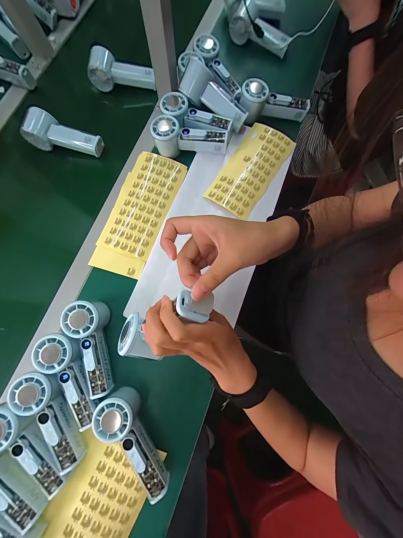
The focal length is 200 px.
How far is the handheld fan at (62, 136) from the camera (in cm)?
42.5
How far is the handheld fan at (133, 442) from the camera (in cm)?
30.9
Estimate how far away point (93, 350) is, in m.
0.307
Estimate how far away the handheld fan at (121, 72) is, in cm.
46.2
